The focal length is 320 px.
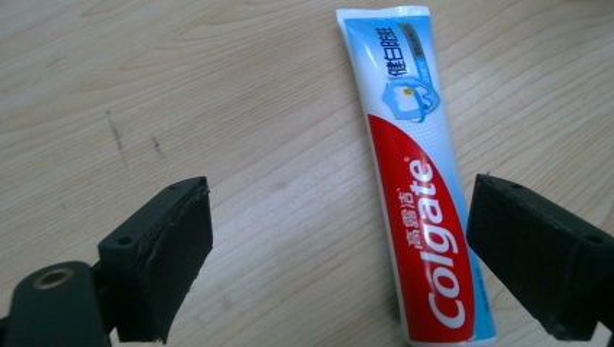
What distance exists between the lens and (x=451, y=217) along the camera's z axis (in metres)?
0.14

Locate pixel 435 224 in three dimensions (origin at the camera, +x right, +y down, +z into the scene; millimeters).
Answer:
(56, 22, 137)

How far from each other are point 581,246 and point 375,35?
6.09 inches

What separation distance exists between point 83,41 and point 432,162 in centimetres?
23.9

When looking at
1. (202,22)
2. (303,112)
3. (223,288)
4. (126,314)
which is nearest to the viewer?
(126,314)

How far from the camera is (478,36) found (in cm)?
19.6

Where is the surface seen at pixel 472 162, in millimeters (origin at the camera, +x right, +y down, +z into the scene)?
(93, -6, 176)

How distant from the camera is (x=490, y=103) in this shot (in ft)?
0.60

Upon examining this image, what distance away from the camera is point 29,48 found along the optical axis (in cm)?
21.6

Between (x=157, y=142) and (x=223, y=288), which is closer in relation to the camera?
(x=223, y=288)

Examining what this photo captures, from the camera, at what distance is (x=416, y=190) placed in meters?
0.14

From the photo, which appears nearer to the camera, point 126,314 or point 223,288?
point 126,314

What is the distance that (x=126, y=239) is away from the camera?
0.06m

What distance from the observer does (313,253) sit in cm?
16.8

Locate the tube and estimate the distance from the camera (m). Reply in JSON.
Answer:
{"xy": [416, 195], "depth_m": 0.142}

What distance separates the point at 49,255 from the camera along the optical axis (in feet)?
0.58

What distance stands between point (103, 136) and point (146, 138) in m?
0.03

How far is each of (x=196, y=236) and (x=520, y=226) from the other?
0.08 metres
